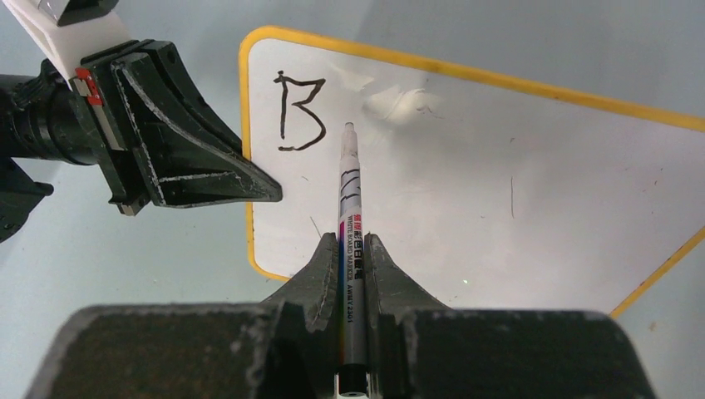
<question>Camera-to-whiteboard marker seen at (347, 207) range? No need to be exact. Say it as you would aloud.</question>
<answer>fourteen centimetres</answer>
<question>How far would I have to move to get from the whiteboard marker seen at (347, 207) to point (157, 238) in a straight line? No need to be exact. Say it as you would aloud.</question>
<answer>twenty-eight centimetres</answer>
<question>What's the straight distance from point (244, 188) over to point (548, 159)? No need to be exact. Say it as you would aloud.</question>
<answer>nineteen centimetres</answer>
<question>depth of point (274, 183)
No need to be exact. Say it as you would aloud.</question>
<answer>twenty-five centimetres</answer>
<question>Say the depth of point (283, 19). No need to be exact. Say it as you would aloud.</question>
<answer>thirty-eight centimetres</answer>
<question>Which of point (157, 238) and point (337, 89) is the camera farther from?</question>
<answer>point (157, 238)</answer>
